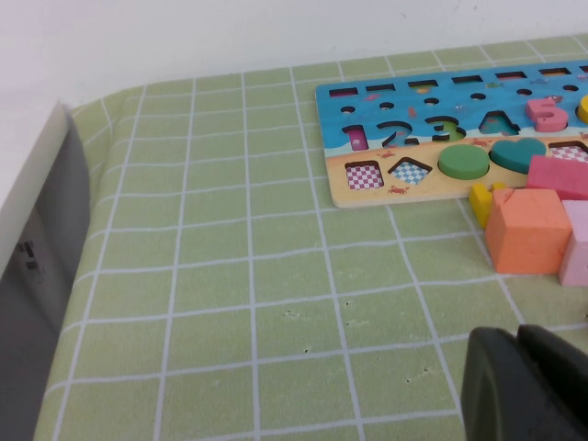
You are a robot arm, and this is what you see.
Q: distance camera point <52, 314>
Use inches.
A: About 27.7 in from the camera.
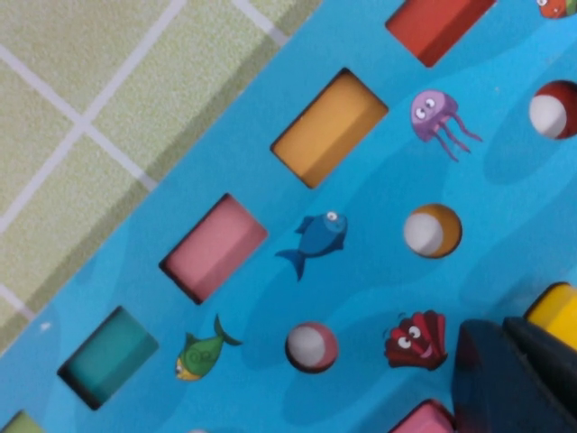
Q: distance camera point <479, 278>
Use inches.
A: About 4.7 in from the camera.
